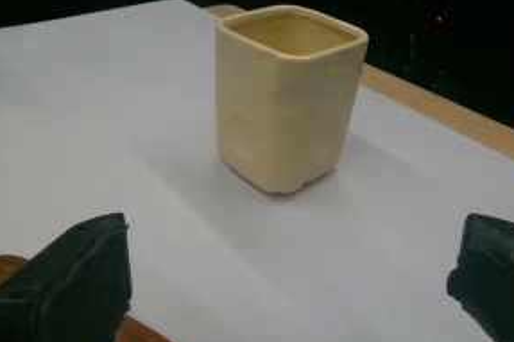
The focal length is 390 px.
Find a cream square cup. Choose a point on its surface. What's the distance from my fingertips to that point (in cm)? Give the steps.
Where the fingertips would meet: pixel (289, 228), depth ≈ 11.2 cm
Cream square cup: pixel (280, 138), depth ≈ 25.5 cm
Ahead = object depth − fingertip depth = 25.5 − 11.2 = 14.3 cm
Right of the fingertips ≈ 0.5 cm
Down from the fingertips ≈ -5.0 cm
Distance = √(ahead² + right² + down²) = √(14.3² + 0.5² + (-5.0)²) = 15.2 cm
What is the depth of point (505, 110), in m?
1.599
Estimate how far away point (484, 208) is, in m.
0.302
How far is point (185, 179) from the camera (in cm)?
30.5
